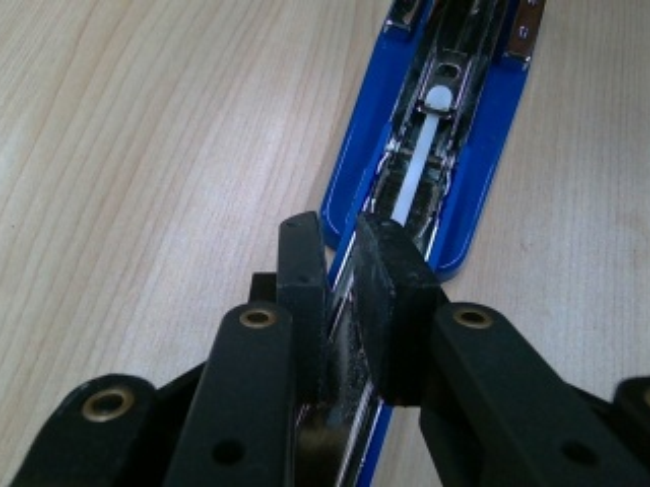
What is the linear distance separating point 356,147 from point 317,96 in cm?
3.4

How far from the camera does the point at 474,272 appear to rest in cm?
14.8

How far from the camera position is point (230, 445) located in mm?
50

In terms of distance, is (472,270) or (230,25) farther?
(230,25)

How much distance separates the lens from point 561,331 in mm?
142

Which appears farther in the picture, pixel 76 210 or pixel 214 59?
pixel 214 59

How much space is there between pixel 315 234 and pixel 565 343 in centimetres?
9.5

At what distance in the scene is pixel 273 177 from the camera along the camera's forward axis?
6.24 inches

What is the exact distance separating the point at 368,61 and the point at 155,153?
0.300 feet

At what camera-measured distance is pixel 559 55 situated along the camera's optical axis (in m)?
0.181

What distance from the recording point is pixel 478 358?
6.5 cm

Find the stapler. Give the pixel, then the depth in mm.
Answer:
(474, 153), 150 mm

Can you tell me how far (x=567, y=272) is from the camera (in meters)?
0.149

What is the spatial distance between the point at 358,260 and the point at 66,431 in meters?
0.066

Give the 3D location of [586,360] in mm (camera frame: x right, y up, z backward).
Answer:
(79, -35, -139)

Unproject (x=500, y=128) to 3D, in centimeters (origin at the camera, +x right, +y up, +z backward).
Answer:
(5.9, 3.9, -15.5)

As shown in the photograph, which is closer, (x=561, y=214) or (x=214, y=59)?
(x=561, y=214)

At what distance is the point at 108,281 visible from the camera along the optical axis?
0.143 m
